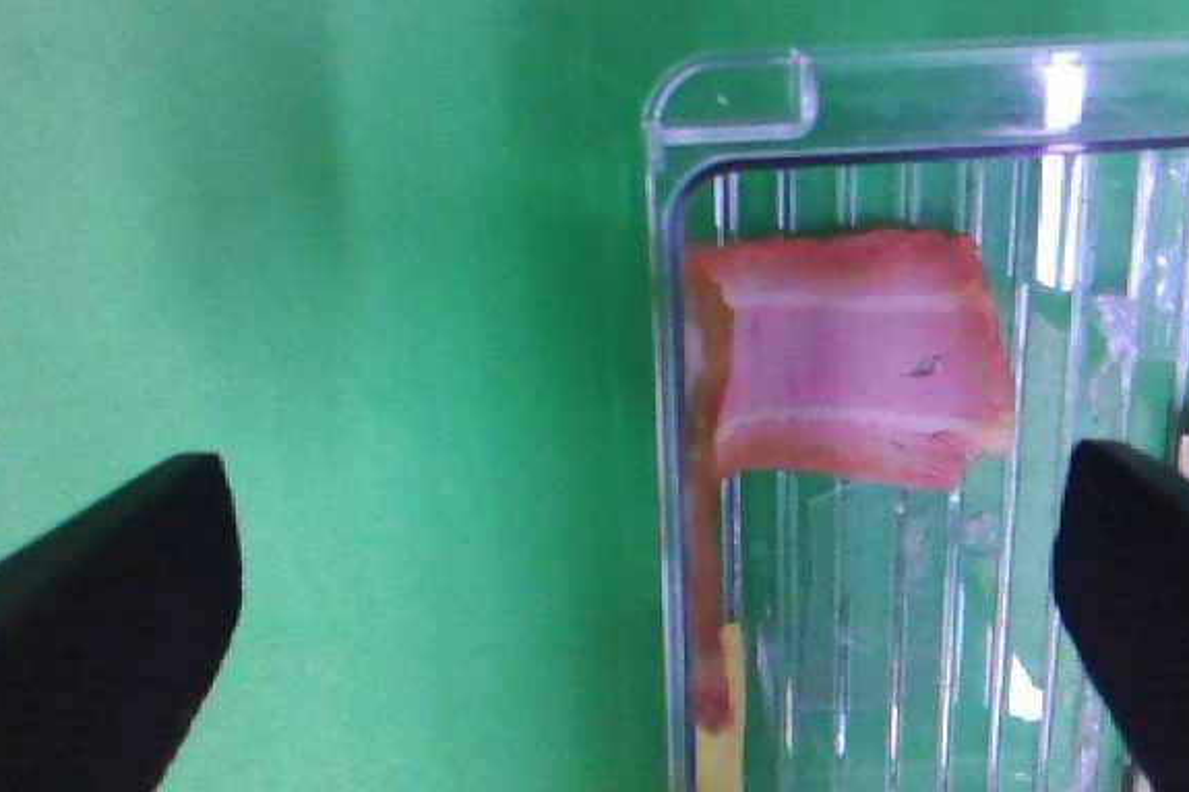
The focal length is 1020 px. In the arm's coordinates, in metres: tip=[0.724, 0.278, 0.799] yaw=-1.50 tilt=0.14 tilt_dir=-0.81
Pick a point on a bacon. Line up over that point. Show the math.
Bacon: at (846, 356)
Going straight down, the gripper lands at: (601, 323)
Gap right in the image ≈ 0.045 m
Gap up in the image ≈ -0.005 m
Image right, in the arm's axes = (cos(yaw), sin(yaw)) = (cos(-1.50), sin(-1.50)) = (0.071, -0.997)
Image up, in the arm's axes = (-sin(yaw), cos(yaw)) = (0.997, 0.071)
Move = gap right × image right + gap up × image up = 0.045 × (0.071, -0.997) + (-0.005) × (0.997, 0.071) = (-0.002, -0.045) m
New position = tip + move = (0.724, 0.278) + (-0.002, -0.045) = (0.722, 0.233) m
Length of the move = √((-0.002)² + (-0.045)²) = 0.045 m
Already lined up (within 0.02 m)? 0.045 ≥ 0.02, so no
